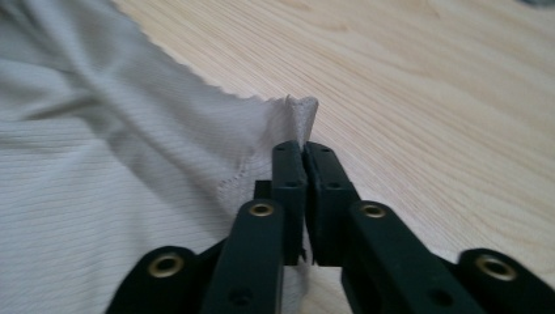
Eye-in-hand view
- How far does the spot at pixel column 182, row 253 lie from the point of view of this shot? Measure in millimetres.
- 62 millimetres
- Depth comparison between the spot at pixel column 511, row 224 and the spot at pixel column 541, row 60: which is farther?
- the spot at pixel column 541, row 60
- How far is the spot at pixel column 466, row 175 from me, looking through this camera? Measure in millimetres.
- 152 millimetres
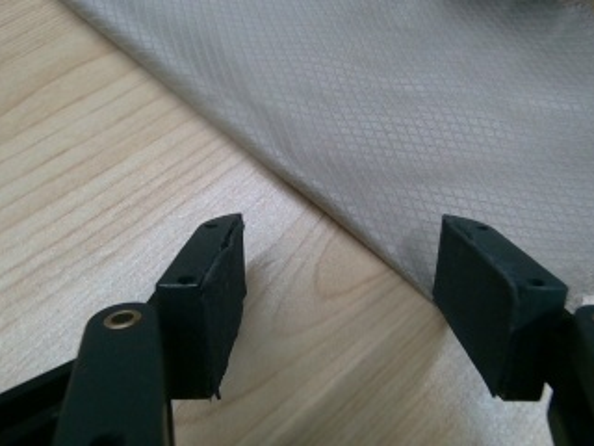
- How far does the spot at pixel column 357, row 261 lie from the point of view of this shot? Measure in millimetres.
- 112 millimetres
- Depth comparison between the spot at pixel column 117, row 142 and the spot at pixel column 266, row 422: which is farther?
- the spot at pixel column 117, row 142
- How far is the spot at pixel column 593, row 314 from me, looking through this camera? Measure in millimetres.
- 63 millimetres
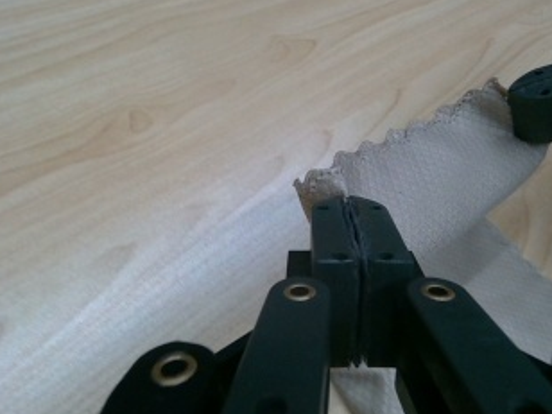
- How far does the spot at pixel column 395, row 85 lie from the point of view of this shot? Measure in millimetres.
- 244 millimetres
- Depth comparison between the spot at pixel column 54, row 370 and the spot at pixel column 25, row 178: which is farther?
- the spot at pixel column 25, row 178
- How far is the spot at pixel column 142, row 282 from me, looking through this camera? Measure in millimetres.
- 162 millimetres
